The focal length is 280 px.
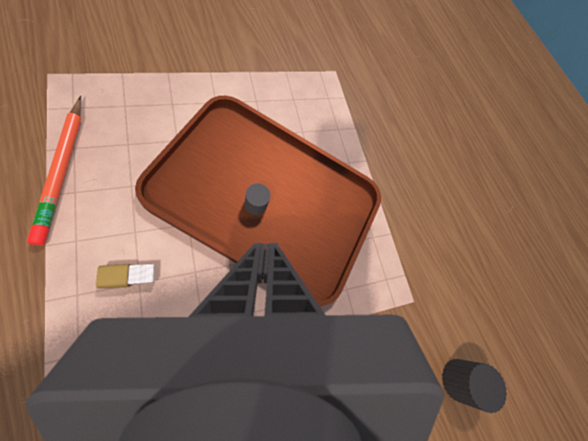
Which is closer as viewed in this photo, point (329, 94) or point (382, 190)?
point (382, 190)

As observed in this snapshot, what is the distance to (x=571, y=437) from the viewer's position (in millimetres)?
266

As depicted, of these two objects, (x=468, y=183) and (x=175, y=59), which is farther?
(x=468, y=183)

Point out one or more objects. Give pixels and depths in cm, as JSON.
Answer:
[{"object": "cap", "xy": [256, 198], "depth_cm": 24.6}, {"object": "tray", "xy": [299, 180], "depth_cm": 28.7}, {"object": "pen", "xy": [55, 177], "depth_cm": 23.1}, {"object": "plug", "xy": [124, 275], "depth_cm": 21.6}]

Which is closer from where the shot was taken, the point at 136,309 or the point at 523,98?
the point at 136,309

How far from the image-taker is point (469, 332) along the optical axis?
278mm

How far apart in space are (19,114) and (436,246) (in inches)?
16.47

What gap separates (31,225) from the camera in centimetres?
22.5

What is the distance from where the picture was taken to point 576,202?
37.0 cm

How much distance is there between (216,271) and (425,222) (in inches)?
8.84

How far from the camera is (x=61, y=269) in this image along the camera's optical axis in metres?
0.22

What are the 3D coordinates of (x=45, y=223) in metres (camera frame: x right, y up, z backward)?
(-0.194, -0.003, -0.220)

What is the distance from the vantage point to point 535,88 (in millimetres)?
431

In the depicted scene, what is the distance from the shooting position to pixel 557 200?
0.36m

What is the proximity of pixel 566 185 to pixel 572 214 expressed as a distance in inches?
1.69

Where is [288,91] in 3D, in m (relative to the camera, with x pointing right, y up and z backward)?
(-0.007, 0.149, -0.325)

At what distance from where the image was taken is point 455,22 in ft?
1.45

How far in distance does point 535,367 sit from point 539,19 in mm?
546
